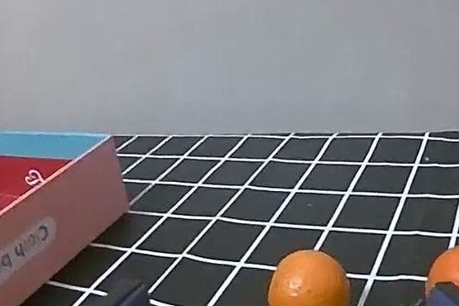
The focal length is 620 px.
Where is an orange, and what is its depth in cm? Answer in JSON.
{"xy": [310, 285], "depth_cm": 27.0}
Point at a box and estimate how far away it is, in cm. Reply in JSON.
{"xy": [44, 192], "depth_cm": 34.7}
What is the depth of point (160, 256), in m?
0.369
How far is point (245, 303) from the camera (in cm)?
31.6
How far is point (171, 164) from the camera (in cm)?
50.8
